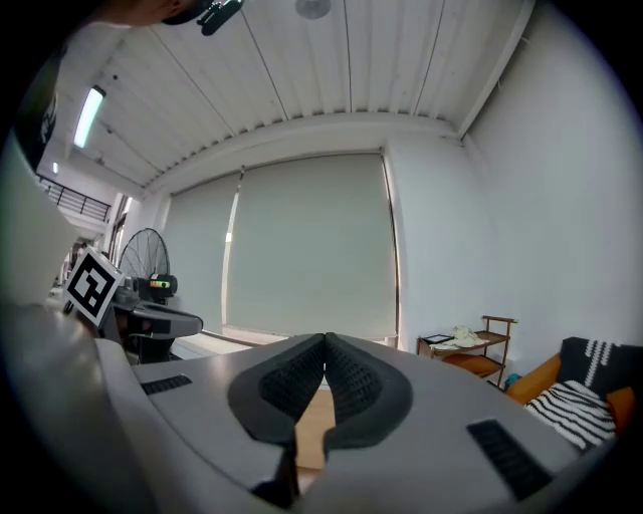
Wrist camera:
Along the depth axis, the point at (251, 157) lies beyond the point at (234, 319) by 0.23m.
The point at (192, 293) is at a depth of 1.71m.
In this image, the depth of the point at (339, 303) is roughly 1.45m.
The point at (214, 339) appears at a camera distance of 1.58m.
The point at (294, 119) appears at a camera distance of 1.54m.
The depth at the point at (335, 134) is 1.54m.
